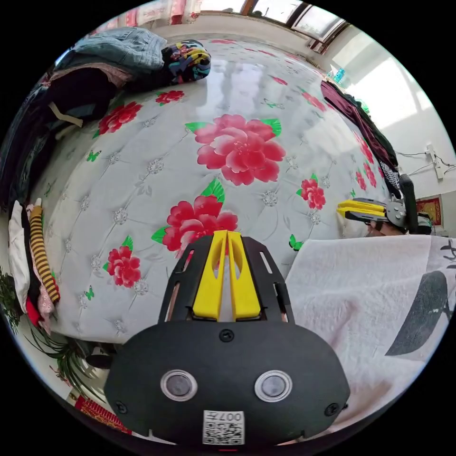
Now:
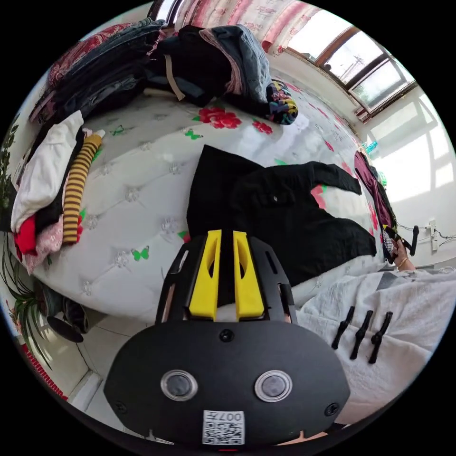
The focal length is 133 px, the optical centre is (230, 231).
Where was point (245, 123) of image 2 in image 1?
[147, 105]
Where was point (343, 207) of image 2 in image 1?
[317, 147]
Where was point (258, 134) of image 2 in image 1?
[162, 107]
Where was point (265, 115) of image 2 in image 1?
[172, 81]
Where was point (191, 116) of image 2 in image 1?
[93, 134]
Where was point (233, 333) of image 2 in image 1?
on the gripper
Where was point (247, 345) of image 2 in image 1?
on the gripper
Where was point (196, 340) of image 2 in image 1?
on the gripper
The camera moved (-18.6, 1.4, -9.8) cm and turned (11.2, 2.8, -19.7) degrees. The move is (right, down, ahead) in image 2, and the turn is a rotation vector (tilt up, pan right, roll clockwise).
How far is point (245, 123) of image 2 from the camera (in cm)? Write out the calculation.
Match in image 1: (147, 105)
Lens distortion: too large to triangulate
Depth: about 40.5 cm
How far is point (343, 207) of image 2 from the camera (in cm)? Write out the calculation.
Match in image 1: (317, 147)
Lens distortion: too large to triangulate
Depth: about 46.6 cm
